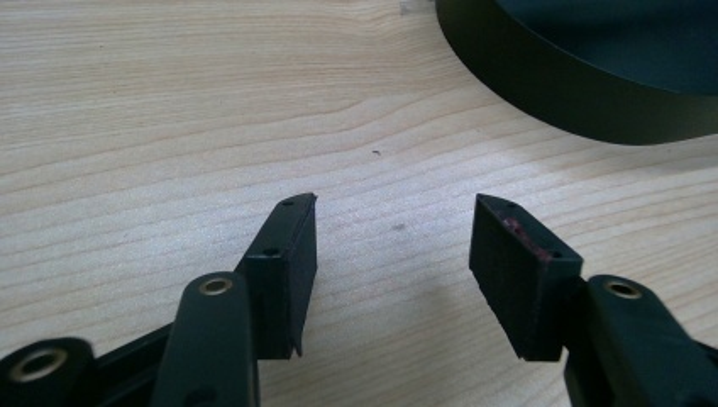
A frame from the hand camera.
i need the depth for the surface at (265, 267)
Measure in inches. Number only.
2.8
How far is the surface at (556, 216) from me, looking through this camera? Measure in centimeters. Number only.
13.4
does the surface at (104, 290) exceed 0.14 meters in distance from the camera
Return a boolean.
False
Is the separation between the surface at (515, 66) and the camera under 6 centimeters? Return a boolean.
False
